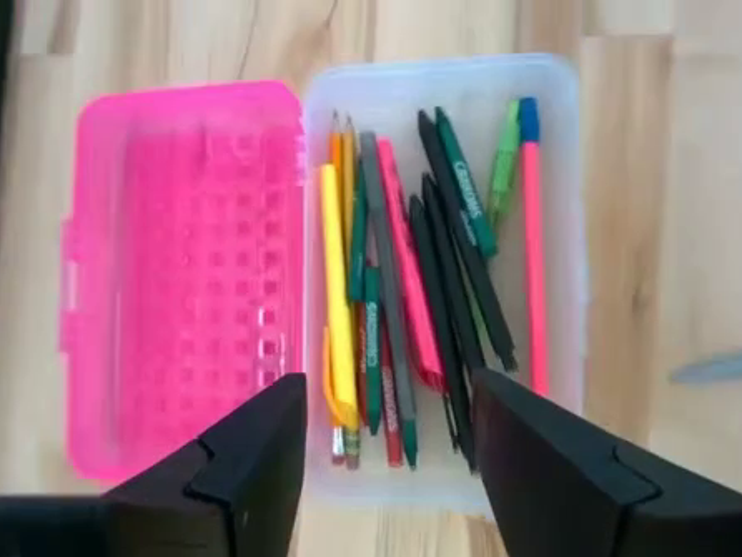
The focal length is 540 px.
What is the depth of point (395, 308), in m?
0.281
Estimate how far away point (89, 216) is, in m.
0.310
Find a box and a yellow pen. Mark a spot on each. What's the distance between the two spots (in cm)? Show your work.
Box: pixel (378, 92), depth: about 28.4 cm
Yellow pen: pixel (345, 396), depth: about 27.6 cm
Gap in the image plane: about 16.0 cm
Depth gap = 28.4 - 27.6 = 0.8 cm
Distance = sqrt(gap in the image plane^2 + depth gap^2) = sqrt(16.0^2 + 0.8^2) = 16.0 cm
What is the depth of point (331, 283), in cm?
28.0
